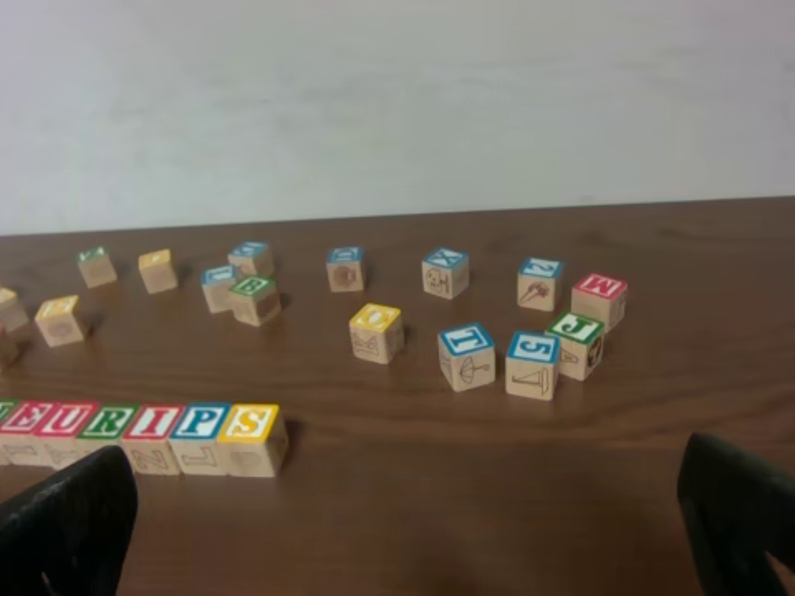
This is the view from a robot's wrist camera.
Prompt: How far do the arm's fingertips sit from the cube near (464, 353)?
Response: 10.1 inches

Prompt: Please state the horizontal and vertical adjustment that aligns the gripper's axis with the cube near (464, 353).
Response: 1.7 inches to the right / 4.2 inches down

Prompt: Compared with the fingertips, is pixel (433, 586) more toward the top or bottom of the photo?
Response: bottom

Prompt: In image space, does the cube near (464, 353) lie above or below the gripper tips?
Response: above

